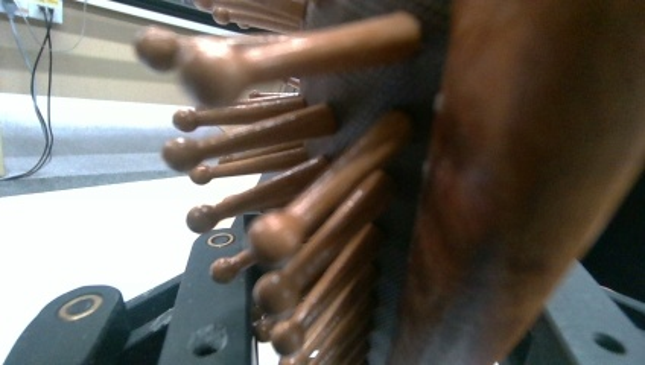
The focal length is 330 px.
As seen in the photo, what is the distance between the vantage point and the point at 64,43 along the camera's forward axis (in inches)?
44.06

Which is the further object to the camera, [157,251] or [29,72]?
[29,72]

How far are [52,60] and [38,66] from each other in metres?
0.04

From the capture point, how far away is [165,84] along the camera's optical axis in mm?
1394

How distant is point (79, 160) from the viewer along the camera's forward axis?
1384 millimetres

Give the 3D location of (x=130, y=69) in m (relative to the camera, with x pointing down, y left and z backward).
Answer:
(-0.442, 0.749, -1.283)

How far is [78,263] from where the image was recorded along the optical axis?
287mm

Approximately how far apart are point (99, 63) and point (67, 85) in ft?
0.46

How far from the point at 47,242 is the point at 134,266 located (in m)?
0.08

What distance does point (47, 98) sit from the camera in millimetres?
1181

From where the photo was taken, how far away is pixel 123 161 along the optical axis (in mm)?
1507

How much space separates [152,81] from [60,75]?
30.6 cm

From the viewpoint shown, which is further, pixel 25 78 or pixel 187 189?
pixel 25 78

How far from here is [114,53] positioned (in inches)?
48.26

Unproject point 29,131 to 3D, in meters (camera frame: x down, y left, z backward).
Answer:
(-0.186, 1.080, -1.211)

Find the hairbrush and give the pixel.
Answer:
(489, 174)

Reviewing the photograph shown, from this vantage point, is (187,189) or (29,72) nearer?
(187,189)

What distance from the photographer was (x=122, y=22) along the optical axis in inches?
46.69
